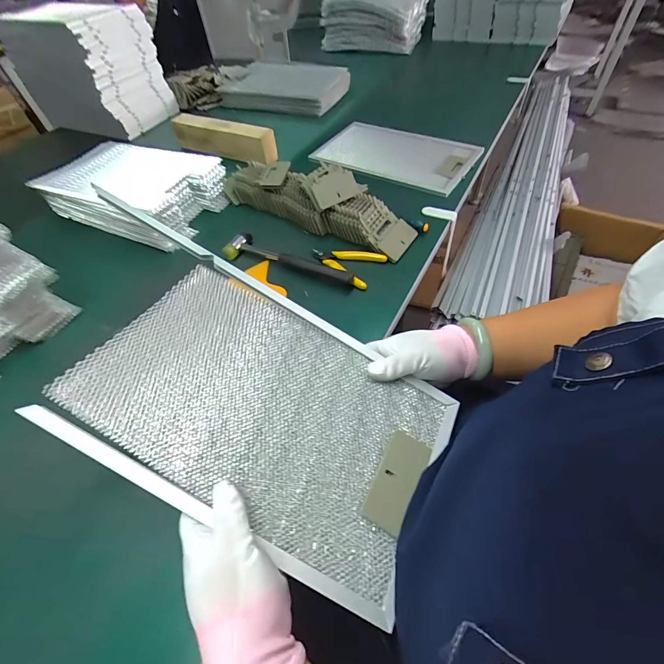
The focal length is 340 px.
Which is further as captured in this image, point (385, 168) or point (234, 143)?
point (385, 168)

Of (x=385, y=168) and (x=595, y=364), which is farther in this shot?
(x=385, y=168)

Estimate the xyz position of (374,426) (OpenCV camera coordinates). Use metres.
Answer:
(0.042, 0.093, 0.341)

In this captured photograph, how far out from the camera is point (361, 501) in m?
0.299

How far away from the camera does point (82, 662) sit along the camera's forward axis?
0.376m

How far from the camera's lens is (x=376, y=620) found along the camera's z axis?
25.5 centimetres

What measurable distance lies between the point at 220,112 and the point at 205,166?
1.569 feet

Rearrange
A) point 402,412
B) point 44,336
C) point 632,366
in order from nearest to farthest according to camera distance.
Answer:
point 632,366 → point 402,412 → point 44,336

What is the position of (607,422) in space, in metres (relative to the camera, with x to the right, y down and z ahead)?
(0.145, 0.047, 0.181)

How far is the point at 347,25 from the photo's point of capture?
47.58 inches

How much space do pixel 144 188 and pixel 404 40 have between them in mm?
1103

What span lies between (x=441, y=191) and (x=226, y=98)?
2.430 ft

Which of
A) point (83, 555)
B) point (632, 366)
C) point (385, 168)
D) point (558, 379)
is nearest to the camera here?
point (632, 366)

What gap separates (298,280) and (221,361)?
8.56 inches

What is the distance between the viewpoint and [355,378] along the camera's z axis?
1.212ft

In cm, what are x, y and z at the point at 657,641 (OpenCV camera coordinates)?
(11.4, 10.9, 12.1)

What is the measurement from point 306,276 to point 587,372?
0.399 metres

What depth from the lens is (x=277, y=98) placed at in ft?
3.134

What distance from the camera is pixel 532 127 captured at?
102.0 cm

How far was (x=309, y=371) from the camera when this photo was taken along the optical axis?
378 mm

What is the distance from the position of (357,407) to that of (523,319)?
0.207m

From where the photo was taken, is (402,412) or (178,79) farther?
(178,79)

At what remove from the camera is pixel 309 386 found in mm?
371
